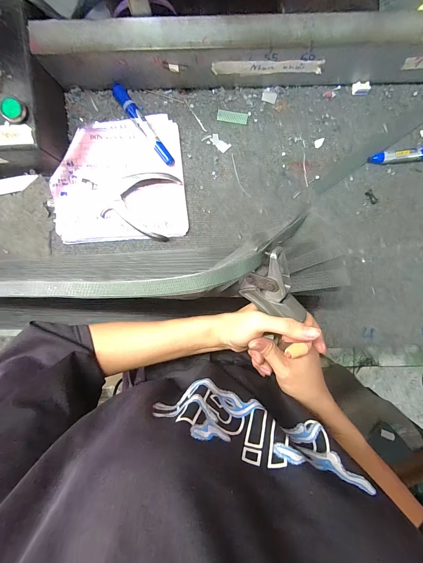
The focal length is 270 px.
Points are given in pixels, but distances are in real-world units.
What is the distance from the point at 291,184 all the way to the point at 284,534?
0.416 metres

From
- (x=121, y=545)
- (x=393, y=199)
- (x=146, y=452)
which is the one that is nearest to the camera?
(x=121, y=545)

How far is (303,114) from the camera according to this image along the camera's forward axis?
0.419m

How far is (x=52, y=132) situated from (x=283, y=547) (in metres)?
0.504

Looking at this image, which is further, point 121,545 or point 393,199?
point 393,199

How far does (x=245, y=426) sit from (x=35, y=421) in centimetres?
17.4

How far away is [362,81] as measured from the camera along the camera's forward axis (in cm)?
40.8

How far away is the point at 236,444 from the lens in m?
0.211

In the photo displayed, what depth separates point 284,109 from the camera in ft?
1.371

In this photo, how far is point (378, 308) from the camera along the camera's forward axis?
1.445ft

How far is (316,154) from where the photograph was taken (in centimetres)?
42.3

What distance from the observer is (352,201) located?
16.86 inches

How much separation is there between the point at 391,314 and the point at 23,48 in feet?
2.123

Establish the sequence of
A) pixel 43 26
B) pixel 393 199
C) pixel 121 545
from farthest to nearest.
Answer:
pixel 393 199 → pixel 43 26 → pixel 121 545

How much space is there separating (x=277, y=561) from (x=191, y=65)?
19.80 inches

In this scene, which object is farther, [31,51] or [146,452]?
[31,51]

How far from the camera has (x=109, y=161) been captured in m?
0.413

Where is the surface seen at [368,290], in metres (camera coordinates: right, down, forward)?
(0.260, 0.015, 0.439)

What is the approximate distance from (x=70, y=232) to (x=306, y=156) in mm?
395

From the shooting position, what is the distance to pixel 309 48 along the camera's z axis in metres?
0.341

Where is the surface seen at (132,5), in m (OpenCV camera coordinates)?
(-0.094, -0.328, 0.317)

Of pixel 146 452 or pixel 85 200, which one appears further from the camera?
pixel 85 200

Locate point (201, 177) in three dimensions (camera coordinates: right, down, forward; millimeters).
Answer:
(-16, -165, 422)
